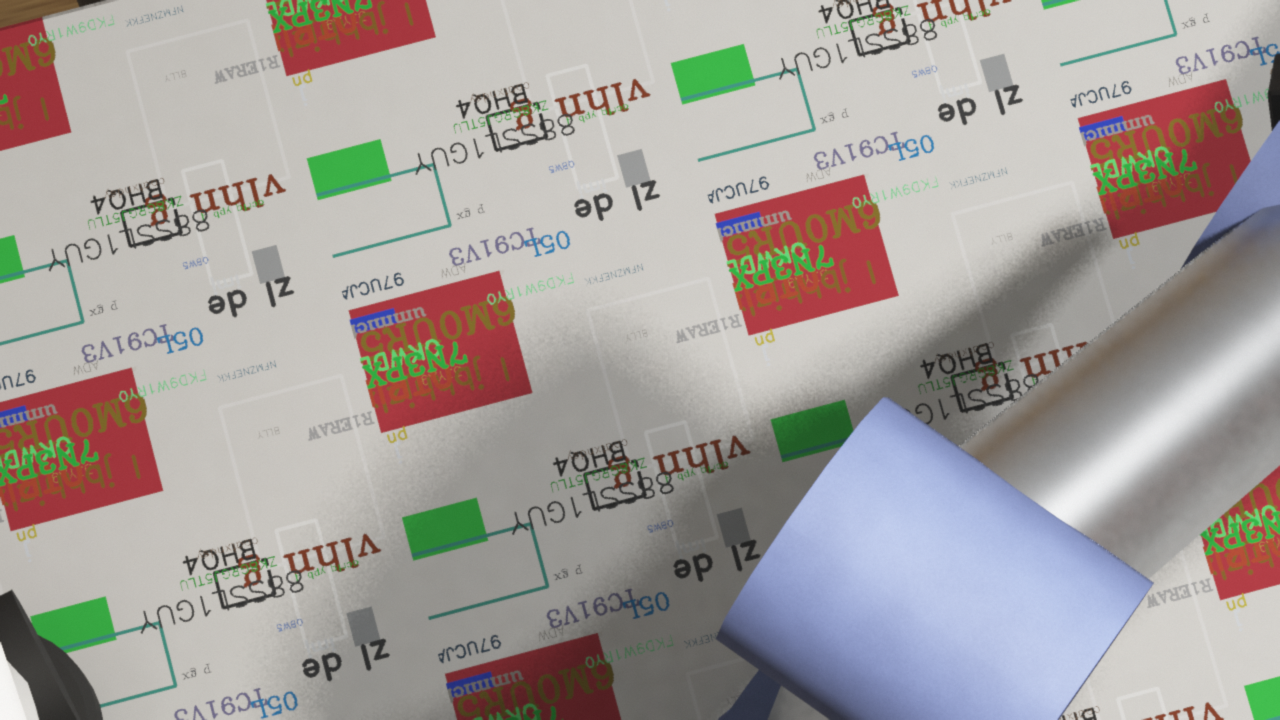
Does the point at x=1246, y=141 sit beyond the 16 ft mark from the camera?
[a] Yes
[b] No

b

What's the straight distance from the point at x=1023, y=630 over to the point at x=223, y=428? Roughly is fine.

2 ft

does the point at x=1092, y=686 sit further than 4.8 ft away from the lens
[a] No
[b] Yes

b

